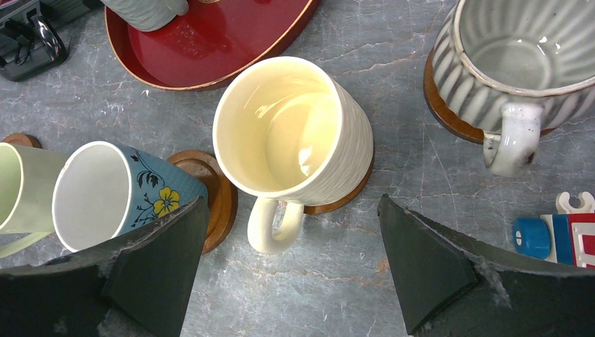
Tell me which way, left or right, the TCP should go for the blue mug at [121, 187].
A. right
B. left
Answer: B
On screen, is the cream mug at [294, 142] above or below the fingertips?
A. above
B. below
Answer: A
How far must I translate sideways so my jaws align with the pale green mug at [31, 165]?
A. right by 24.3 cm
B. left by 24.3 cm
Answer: B
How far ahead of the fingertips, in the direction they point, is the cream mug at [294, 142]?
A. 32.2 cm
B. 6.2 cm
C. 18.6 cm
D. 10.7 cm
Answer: D
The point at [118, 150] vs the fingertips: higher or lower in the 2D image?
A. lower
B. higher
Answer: B
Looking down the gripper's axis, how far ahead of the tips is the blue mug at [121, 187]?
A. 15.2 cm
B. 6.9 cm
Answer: B
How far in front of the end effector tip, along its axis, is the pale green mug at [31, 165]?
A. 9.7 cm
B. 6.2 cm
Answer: A
